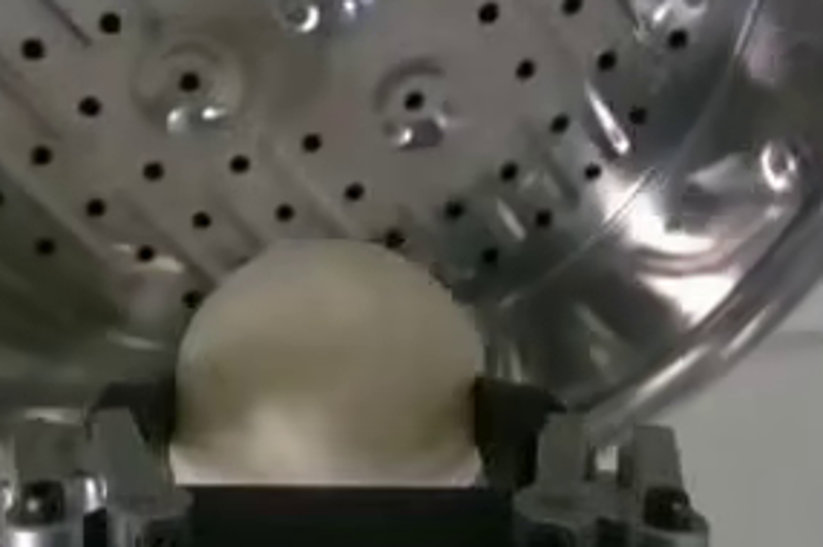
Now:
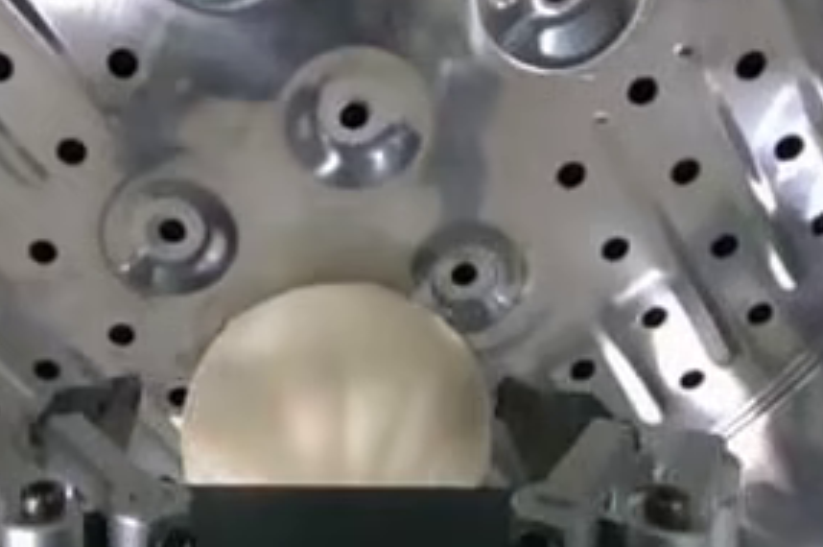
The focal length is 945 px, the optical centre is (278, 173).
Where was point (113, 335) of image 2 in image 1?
[147, 172]
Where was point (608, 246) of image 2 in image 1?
[520, 68]
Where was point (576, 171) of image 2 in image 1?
[492, 10]
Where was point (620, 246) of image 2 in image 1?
[529, 67]
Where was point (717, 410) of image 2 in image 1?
[610, 195]
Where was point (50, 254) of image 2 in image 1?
[95, 109]
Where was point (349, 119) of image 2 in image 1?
out of view
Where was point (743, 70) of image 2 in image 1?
out of view
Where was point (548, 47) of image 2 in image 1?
out of view
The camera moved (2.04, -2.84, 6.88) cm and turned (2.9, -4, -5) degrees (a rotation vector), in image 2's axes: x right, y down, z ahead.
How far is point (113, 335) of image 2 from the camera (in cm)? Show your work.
Same point in image 1: (147, 172)
Lens distortion: small
Corrected for the turn = (147, 172) rotated by (-2.9, 4, 5) degrees = (212, 211)
Disparity in y = 211 - 335 = -124 px
Pixels from centre = 211 - 173 = 38 px
Depth = (focal length * move down - pixels from centre * move ahead) / disparity = (945 * (-2.84) - 38 * 6.88) / (-124) = (-2683.8 - 261.44) / (-124) = -2945.24 / (-124) = 23.8 cm
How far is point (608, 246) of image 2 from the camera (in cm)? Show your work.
Same point in image 1: (520, 68)
Lens distortion: small
Corrected for the turn = (520, 68) rotated by (-2.9, 4, 5) degrees = (597, 139)
Disparity in y = 139 - 246 = -107 px
Pixels from centre = 139 - 173 = -34 px
Depth = (focal length * move down - pixels from centre * move ahead) / disparity = (945 * (-2.84) - (-34) * 6.88) / (-107) = (-2683.8 - (-233.92)) / (-107) = -2449.88 / (-107) = 22.9 cm
